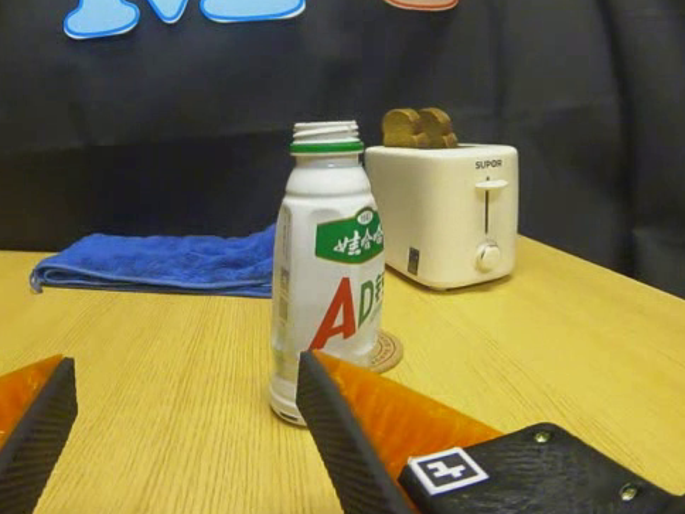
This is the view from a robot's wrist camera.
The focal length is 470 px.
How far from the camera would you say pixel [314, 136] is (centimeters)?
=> It's about 22.6 centimeters away.
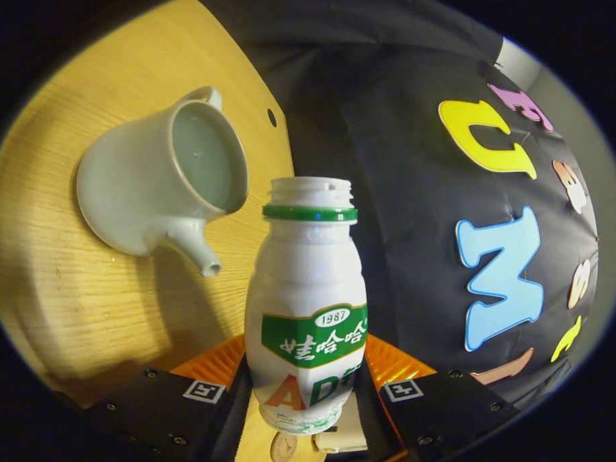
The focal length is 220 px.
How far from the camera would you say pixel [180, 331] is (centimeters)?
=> It's about 12.6 centimeters away.
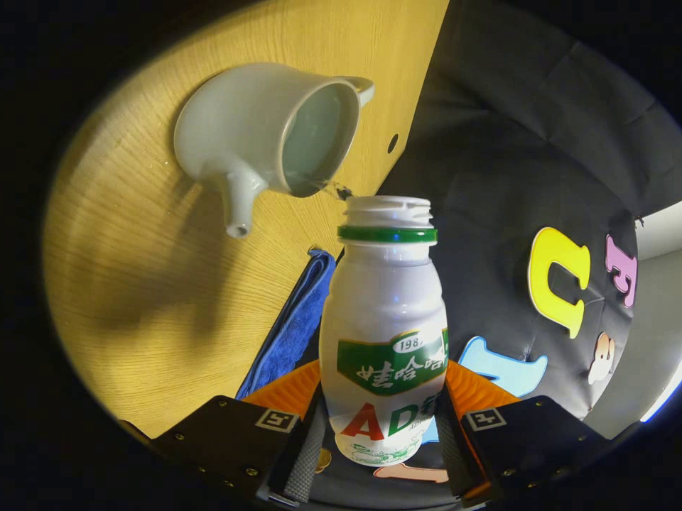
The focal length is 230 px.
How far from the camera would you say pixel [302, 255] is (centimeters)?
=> It's about 33.4 centimeters away.
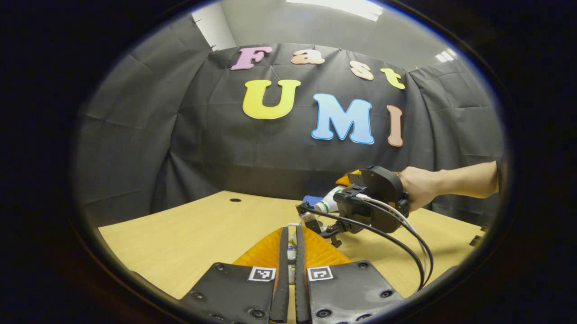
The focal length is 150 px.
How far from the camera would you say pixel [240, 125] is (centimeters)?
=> It's about 74.7 centimeters away.
